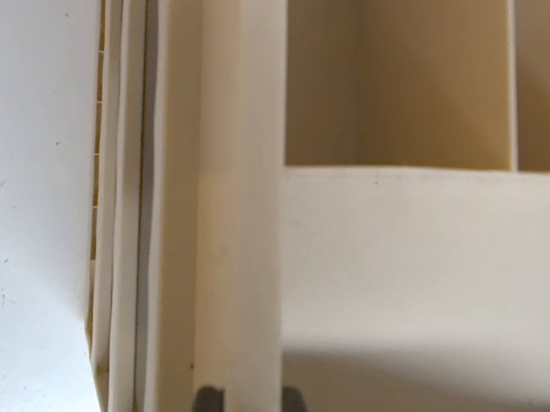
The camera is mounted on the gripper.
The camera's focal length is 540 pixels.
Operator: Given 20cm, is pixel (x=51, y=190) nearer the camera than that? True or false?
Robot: false
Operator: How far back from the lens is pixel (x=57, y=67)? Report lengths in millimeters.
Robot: Depth: 324mm.
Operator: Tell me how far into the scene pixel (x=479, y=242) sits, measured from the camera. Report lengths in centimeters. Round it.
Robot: About 18cm.
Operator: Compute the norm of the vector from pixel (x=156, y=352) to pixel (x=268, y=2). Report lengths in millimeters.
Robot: I get 67mm.
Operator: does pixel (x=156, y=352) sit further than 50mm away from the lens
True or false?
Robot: true
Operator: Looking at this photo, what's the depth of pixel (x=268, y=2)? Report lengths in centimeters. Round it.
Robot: The camera is 8cm from pixel (x=268, y=2).
